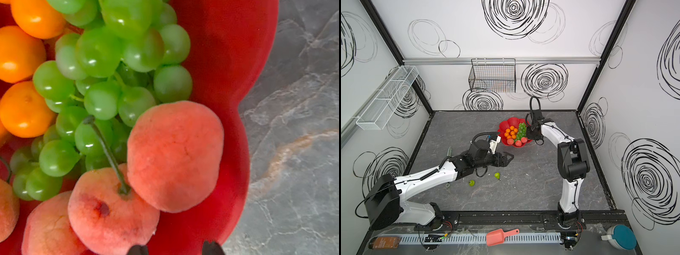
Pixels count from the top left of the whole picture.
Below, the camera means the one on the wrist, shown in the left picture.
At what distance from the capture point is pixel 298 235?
166 millimetres

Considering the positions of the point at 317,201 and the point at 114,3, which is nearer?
the point at 114,3

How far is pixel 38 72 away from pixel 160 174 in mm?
80

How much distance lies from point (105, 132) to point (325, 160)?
0.119 m

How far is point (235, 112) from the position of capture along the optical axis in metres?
0.113

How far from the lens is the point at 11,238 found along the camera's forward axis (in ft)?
0.575

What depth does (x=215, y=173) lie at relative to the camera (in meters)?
0.114

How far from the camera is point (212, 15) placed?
0.407ft

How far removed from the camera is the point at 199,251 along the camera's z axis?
0.418 feet

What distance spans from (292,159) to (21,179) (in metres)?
0.155

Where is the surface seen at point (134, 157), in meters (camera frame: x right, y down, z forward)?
(-0.015, 0.011, 0.119)

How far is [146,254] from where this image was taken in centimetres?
9.4

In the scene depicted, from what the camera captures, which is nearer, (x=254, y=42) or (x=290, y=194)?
(x=254, y=42)

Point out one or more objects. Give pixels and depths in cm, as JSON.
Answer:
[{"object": "oranges", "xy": [16, 53], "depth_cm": 16.0}]

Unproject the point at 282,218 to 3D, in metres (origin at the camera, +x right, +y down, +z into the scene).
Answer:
(0.065, 0.048, 0.167)

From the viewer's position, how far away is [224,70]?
0.394ft

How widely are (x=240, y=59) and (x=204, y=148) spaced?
0.121 feet
